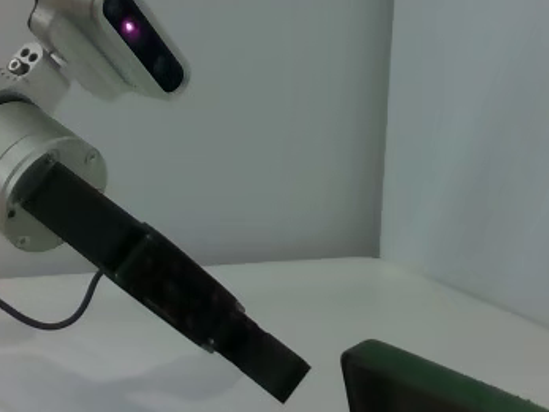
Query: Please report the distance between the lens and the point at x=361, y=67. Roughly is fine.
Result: about 34in
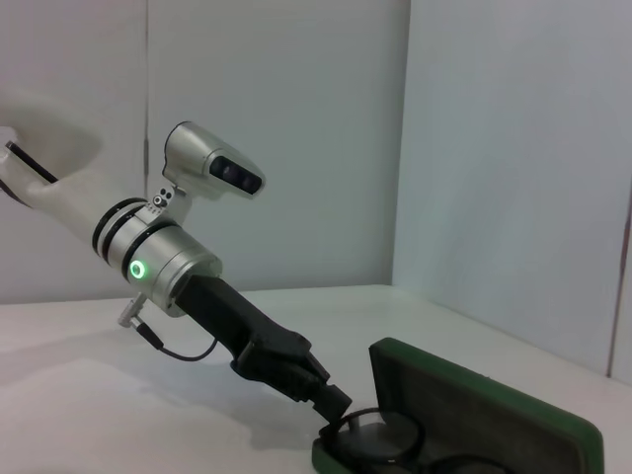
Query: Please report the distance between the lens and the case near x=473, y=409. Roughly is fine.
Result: about 14in
